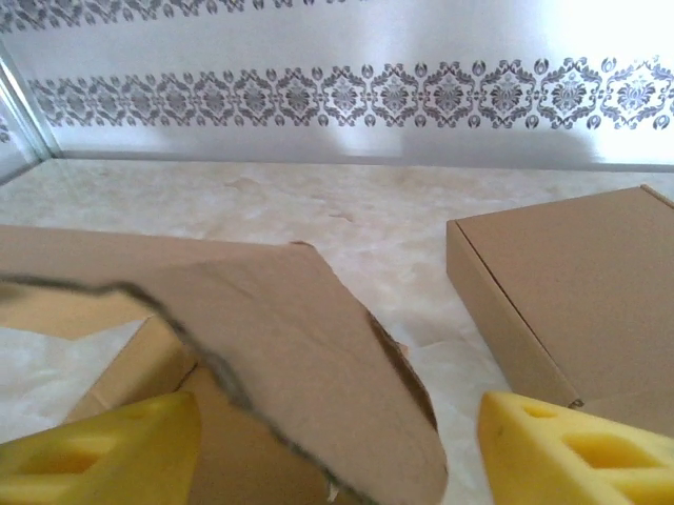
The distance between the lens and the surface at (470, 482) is 21 centimeters.
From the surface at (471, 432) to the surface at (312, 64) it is 42 centimeters.
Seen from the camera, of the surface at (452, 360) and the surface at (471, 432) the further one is the surface at (452, 360).
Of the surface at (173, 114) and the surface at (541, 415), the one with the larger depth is the surface at (173, 114).
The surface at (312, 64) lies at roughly 47 centimeters from the camera.
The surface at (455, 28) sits 41 centimeters from the camera.
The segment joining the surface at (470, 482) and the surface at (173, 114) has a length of 56 centimeters.
